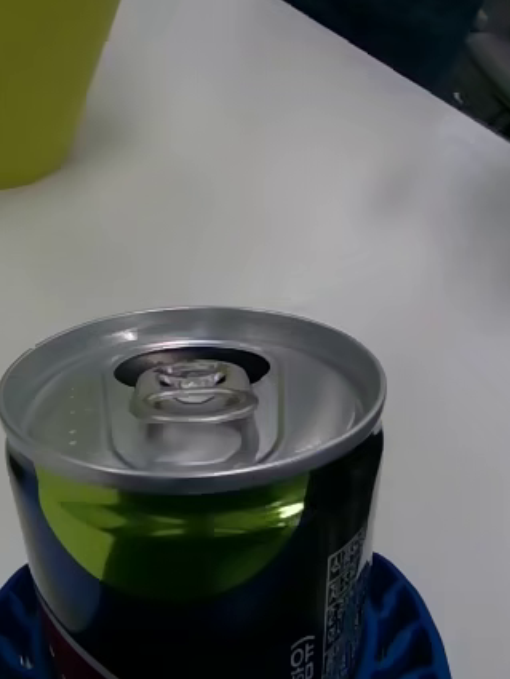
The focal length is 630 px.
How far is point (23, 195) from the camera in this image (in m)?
0.391

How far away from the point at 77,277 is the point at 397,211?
12.13 inches

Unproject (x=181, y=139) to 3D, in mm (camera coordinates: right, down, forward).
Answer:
(-59, -159, 500)

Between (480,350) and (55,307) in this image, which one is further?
(480,350)

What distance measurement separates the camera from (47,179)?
1.343 ft

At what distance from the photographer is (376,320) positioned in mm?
453

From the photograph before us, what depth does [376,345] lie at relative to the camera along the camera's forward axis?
1.432ft

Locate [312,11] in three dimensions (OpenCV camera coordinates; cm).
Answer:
(9.5, -54.5, 105.8)

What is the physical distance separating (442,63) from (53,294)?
0.926 m

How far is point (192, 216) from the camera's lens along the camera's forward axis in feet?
1.458

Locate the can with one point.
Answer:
[199, 540]

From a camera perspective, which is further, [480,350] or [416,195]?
[416,195]

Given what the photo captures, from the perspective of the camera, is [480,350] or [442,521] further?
[480,350]

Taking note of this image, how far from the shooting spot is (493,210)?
25.00 inches

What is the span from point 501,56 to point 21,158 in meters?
2.489

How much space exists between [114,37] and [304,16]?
30.1cm

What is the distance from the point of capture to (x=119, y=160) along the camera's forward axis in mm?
452

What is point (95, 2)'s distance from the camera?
1.052ft
